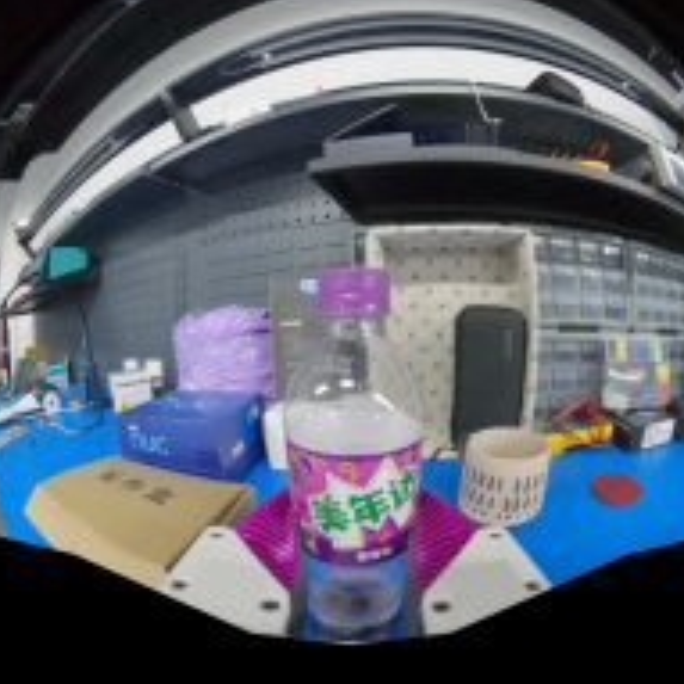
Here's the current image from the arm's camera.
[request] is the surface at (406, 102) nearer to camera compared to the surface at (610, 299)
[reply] no
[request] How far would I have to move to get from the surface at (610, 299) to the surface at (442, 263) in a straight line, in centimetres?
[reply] 35.9 cm
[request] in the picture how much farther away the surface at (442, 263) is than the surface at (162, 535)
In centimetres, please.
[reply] 29.2 cm
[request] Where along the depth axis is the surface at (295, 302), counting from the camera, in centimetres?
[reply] 54.0 cm
